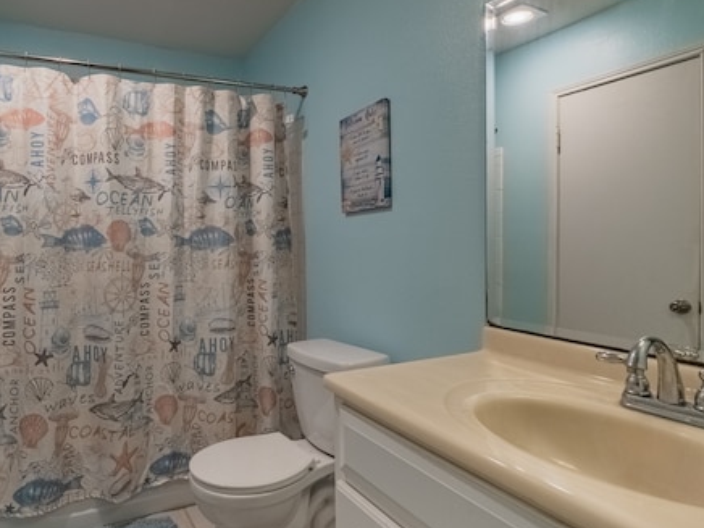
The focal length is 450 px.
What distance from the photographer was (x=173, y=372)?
195cm

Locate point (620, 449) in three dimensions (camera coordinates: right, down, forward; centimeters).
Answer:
(46, 33, 87)

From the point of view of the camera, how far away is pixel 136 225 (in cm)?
187

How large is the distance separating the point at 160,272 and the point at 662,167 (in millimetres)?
1739

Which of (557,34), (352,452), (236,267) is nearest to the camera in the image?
(352,452)

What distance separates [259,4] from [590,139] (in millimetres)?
1777

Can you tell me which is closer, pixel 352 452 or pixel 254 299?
pixel 352 452

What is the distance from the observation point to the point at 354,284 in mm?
1868

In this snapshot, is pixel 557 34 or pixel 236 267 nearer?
pixel 557 34

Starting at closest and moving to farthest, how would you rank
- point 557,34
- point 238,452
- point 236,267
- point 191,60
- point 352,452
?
point 352,452 → point 557,34 → point 238,452 → point 236,267 → point 191,60

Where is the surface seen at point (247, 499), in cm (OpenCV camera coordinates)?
(-32, 71, 134)

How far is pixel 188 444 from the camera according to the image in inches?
77.8

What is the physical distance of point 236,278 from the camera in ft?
6.87

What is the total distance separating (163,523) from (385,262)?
1.45 m

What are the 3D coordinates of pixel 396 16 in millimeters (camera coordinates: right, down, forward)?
(141, -848, 1593)

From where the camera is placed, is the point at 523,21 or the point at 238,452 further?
the point at 238,452

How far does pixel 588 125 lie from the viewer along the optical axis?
1.12 metres

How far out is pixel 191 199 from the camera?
6.53ft

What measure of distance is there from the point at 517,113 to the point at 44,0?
87.7 inches

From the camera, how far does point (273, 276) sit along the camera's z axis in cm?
213

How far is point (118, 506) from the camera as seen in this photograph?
6.05 ft

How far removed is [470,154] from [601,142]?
34 centimetres

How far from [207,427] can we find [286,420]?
1.28 ft
